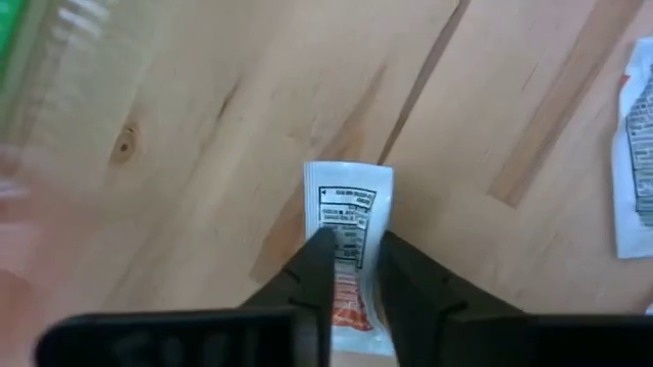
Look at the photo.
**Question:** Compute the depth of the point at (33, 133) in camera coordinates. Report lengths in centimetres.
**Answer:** ~10 cm.

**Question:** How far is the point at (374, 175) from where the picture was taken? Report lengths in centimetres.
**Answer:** ~9 cm.

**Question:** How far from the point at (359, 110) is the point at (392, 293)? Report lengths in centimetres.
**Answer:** ~5 cm.

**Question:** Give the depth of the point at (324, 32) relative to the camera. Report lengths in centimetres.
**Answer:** ~8 cm.

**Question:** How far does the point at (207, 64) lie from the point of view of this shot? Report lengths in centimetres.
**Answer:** ~9 cm.

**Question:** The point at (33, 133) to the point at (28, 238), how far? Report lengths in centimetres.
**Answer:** ~4 cm.

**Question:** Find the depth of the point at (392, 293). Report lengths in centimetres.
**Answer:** ~9 cm.

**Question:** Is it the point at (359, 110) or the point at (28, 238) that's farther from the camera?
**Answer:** The point at (28, 238).

